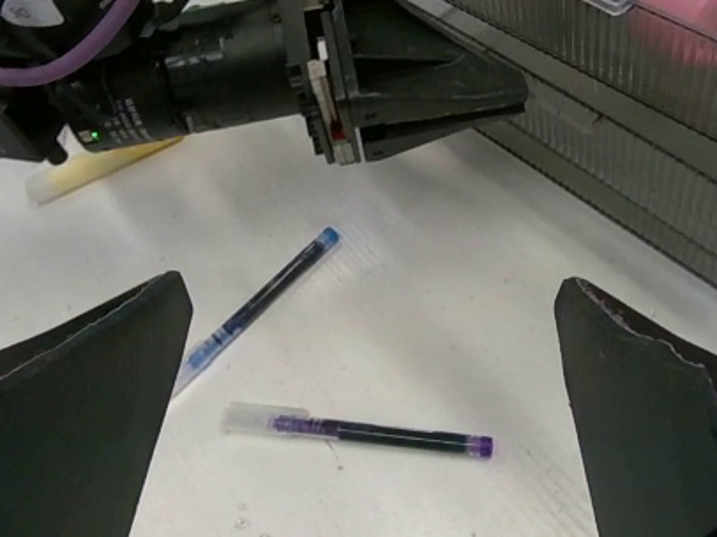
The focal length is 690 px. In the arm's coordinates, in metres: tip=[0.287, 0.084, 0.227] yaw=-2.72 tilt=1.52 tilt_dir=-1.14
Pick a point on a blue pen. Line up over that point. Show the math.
Blue pen: pixel (211, 348)
Going straight down, the gripper lands at: (474, 520)
Error right in the image ≈ -0.144 m
Error up in the image ≈ 0.094 m
Image right, in the arm's axes = (cos(yaw), sin(yaw)) = (cos(-2.72), sin(-2.72)) = (-0.912, -0.409)
Image up, in the arm's axes = (-sin(yaw), cos(yaw)) = (0.409, -0.912)
Move = error right × image right + error up × image up = -0.144 × (-0.912, -0.409) + 0.094 × (0.409, -0.912) = (0.170, -0.027) m
Goal = tip + move = (0.287, 0.084) + (0.170, -0.027) = (0.457, 0.057) m
Length of the move = √(0.170² + (-0.027)²) = 0.172 m
Lined up before the move (within 0.02 m)? 0.172 ≥ 0.02, so no
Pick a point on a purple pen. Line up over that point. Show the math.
Purple pen: pixel (242, 417)
Going straight down, the gripper lands at: (474, 520)
Error right in the image ≈ -0.120 m
Error up in the image ≈ 0.054 m
Image right, in the arm's axes = (cos(yaw), sin(yaw)) = (cos(-2.72), sin(-2.72)) = (-0.912, -0.409)
Image up, in the arm's axes = (-sin(yaw), cos(yaw)) = (0.409, -0.912)
Move = error right × image right + error up × image up = -0.120 × (-0.912, -0.409) + 0.054 × (0.409, -0.912) = (0.132, 0.000) m
Goal = tip + move = (0.287, 0.084) + (0.132, 0.000) = (0.419, 0.084) m
Length of the move = √(0.132² + 0.000²) = 0.132 m
Lined up before the move (within 0.02 m)? 0.132 ≥ 0.02, so no
